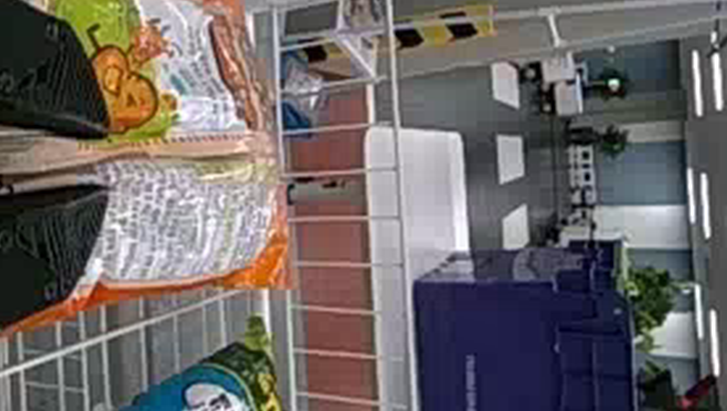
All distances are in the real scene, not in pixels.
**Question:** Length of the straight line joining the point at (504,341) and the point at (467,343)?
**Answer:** The distance is about 6.1 cm.

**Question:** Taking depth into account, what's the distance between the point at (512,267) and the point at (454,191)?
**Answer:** Estimated: 24.2 cm.

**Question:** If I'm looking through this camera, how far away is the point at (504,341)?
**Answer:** Roughly 95.2 cm.

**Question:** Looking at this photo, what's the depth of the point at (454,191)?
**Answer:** 122.6 cm or so.

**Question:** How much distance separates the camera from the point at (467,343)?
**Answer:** The depth is 98.1 cm.

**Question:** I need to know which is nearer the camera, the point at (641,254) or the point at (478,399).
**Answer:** Going with the point at (478,399).

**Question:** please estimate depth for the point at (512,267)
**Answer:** Roughly 104.0 cm from the viewpoint.

